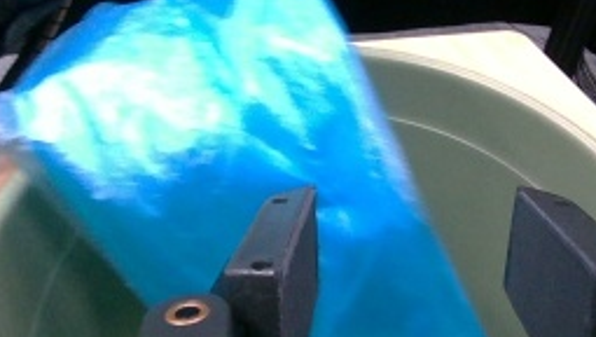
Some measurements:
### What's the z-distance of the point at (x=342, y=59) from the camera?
Somewhere near 151 mm.

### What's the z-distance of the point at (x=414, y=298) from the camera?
Somewhere near 142 mm.

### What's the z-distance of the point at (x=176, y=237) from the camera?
Somewhere near 151 mm.

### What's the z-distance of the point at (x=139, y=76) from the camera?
Somewhere near 160 mm.

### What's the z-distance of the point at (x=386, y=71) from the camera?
Somewhere near 226 mm.

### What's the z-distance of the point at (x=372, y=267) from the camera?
Somewhere near 142 mm.

